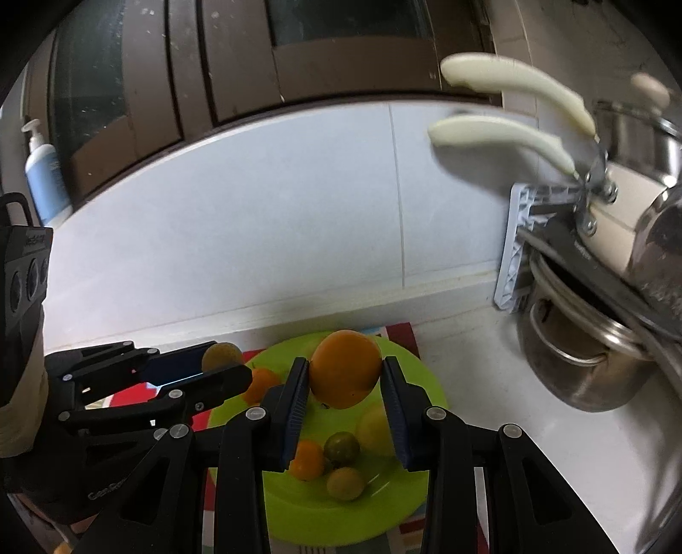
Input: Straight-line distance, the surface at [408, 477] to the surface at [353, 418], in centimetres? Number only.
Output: 7.8
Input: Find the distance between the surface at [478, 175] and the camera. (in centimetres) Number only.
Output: 23.1
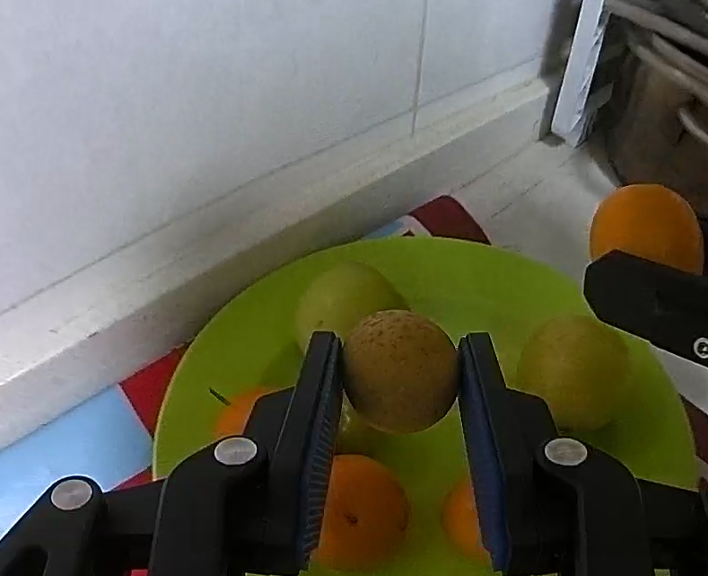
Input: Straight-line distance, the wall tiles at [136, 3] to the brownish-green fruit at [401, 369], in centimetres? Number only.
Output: 14.5
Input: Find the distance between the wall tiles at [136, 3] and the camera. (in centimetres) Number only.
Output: 15.6
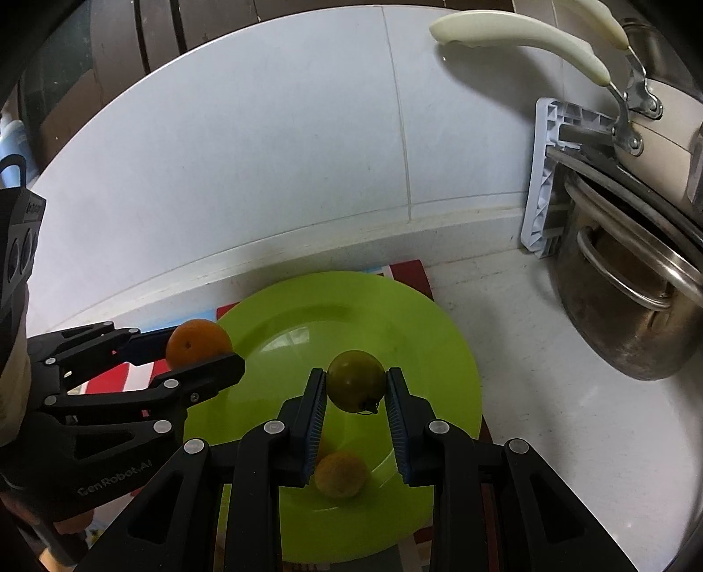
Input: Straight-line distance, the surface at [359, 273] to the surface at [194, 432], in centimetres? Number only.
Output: 18.6
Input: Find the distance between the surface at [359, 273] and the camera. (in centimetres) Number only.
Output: 23.2
